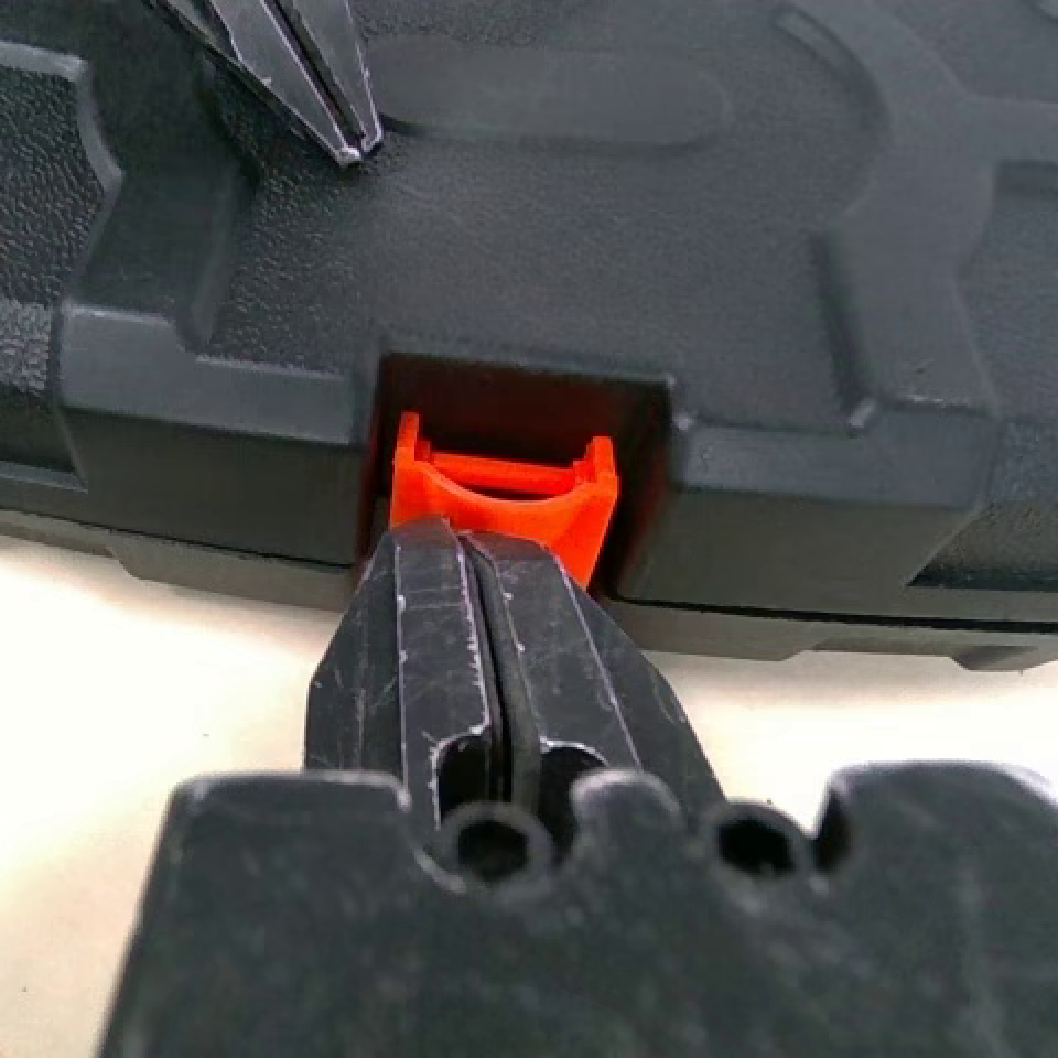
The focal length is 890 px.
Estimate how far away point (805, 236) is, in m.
0.113
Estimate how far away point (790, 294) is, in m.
0.108
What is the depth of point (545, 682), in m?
0.065
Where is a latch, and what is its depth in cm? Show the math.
Position in the image: (497, 483)
Edges: (391, 486), (614, 513)
Size in pixels = sqrt((614 - 391)^2 + (513 - 486)^2) = 225 px
Physical size: about 2.5 cm
Depth = focal length * physical size / size in pixels = 890 * 2.5 / 225 = 9.9 cm
